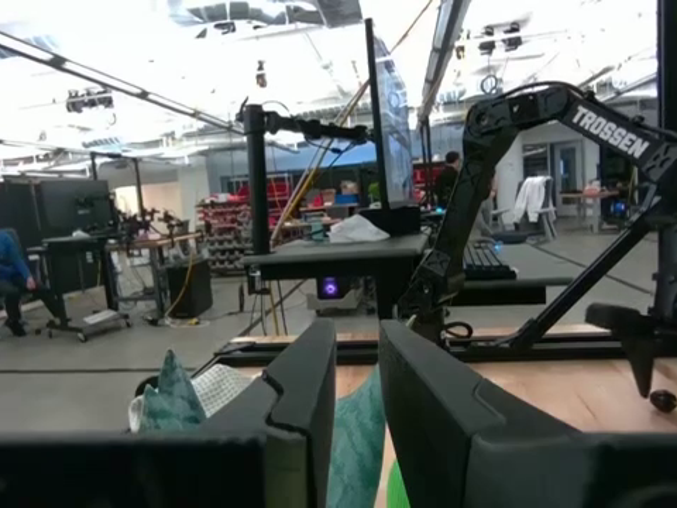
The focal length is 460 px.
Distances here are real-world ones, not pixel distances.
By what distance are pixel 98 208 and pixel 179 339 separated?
1431 mm

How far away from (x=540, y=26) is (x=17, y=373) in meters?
5.178

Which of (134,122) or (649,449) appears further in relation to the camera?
(134,122)

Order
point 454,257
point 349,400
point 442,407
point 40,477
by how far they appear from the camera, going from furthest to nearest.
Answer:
point 454,257 > point 349,400 > point 442,407 > point 40,477

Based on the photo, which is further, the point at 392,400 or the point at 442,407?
the point at 392,400

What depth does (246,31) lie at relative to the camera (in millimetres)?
3871

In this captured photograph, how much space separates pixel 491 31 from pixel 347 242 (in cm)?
403.3

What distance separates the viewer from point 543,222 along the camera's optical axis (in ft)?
13.094

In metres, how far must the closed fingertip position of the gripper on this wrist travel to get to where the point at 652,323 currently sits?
0.541

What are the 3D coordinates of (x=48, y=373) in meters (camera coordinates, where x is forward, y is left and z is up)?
(2.883, 1.910, -0.785)

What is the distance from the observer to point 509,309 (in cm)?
96.0

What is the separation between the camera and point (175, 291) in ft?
12.320

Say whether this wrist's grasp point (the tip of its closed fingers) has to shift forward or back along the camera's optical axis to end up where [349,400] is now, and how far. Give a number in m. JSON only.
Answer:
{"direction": "forward", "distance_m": 0.053}

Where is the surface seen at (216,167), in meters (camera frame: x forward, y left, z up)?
(4.957, 1.345, 0.951)

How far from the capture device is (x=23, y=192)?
417.6cm

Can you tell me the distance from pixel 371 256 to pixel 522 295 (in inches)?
12.71

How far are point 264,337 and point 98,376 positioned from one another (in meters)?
2.434

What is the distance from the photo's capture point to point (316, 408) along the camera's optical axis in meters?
0.065

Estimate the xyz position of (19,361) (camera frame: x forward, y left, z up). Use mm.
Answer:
(3142, 2304, -778)

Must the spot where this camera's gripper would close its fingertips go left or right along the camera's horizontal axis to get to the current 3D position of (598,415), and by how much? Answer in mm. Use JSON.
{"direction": "right", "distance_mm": 275}

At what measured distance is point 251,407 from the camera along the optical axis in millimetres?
63

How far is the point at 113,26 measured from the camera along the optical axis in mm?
3529

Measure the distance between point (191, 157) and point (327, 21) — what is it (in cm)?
213.1

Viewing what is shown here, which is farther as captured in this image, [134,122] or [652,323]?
[134,122]

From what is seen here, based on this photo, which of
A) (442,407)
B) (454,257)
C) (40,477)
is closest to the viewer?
(40,477)

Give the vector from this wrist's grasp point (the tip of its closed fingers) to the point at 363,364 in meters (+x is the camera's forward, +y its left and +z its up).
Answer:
(0.595, -0.032, -0.150)

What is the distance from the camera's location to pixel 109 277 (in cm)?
369.6
